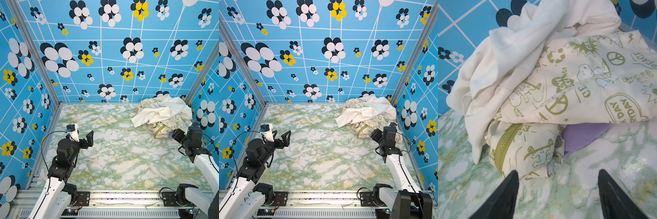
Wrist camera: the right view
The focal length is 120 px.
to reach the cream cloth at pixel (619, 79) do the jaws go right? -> Yes.
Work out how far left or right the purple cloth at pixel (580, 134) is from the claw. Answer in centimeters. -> Right: 4.4 cm.
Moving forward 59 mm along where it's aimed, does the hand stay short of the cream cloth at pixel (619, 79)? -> Yes.
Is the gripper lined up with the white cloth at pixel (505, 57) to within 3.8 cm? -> No.
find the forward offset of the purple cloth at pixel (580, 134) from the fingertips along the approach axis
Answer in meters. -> 0.105 m.
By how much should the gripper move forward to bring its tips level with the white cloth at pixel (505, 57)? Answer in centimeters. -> 10.5 cm.
